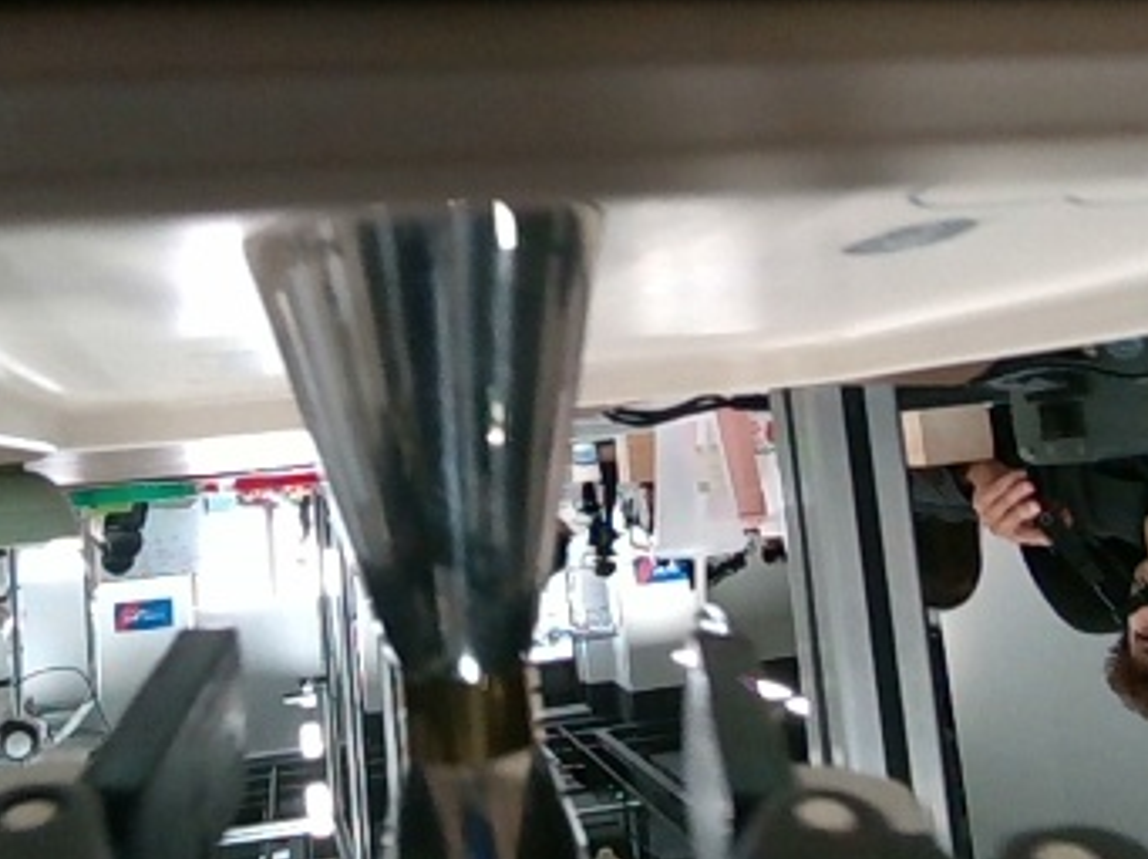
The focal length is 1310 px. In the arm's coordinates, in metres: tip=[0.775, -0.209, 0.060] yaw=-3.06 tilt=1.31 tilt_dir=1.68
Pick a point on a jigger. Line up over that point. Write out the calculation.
Jigger: pixel (432, 325)
Spot straight below the gripper: (409, 258)
Error right in the picture ~ 0.007 m
Error up in the picture ~ 0.069 m (measured parallel to the ground, though from here the point appears below the landing spot)
Picture right, in the arm's axes = (cos(yaw), sin(yaw)) = (cos(-3.06), sin(-3.06)) = (-0.997, -0.082)
Picture up, in the arm's axes = (-sin(yaw), cos(yaw)) = (0.082, -0.997)
Move = error right * picture right + error up * picture up = 0.007 * (-0.997, -0.082) + 0.069 * (0.082, -0.997) = (-0.001, -0.069) m
New position = tip + move = (0.775, -0.209) + (-0.001, -0.069) = (0.774, -0.278) m
Distance to move = sqrt((-0.001)**2 + (-0.069)**2) = 0.069 m
Already lined up (within 0.02 m)? 0.069 >= 0.02, so no
